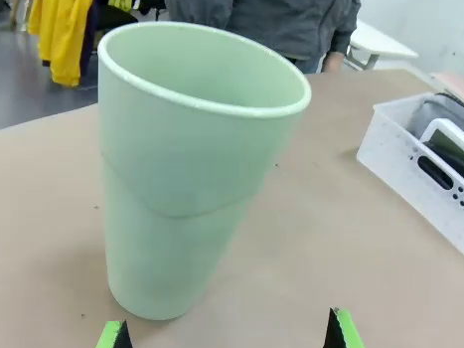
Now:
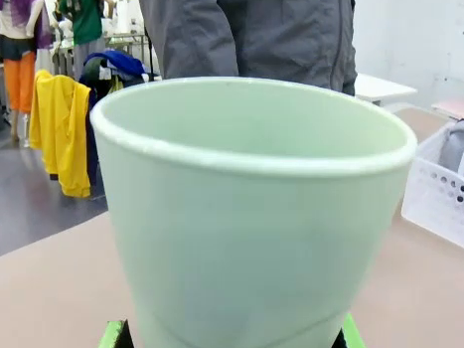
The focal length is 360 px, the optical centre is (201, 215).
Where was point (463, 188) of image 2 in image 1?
[414, 149]
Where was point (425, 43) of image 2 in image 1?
[442, 14]
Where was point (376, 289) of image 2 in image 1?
[314, 209]
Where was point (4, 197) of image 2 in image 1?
out of view
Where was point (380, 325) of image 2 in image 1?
[310, 236]
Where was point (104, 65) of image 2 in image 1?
out of view
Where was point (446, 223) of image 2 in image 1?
[394, 174]
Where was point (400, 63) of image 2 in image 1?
[412, 25]
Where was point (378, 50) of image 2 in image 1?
[393, 7]
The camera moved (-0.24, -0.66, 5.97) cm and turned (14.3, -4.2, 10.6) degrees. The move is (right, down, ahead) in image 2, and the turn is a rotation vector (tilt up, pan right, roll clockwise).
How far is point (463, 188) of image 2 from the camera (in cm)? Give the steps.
Match in image 1: (414, 149)
Lens distortion: too large to triangulate
Depth ~ 29.1 cm
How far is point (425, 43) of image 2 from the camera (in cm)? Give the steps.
Match in image 1: (442, 14)
Lens distortion: too large to triangulate
Depth ~ 244.2 cm
